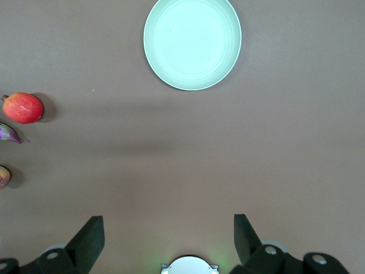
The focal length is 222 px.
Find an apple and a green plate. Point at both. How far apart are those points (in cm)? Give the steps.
Apple: at (23, 107), depth ~ 52.1 cm
Green plate: at (192, 43), depth ~ 52.4 cm
Difference across the image ~ 43.2 cm
Depth difference = 52.4 - 52.1 = 0.3 cm
Total distance = sqrt(difference across the image**2 + depth difference**2) = sqrt(43.2**2 + 0.3**2) = 43.2 cm
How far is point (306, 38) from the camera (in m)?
0.519
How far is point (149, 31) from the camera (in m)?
0.509
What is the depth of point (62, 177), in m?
0.635
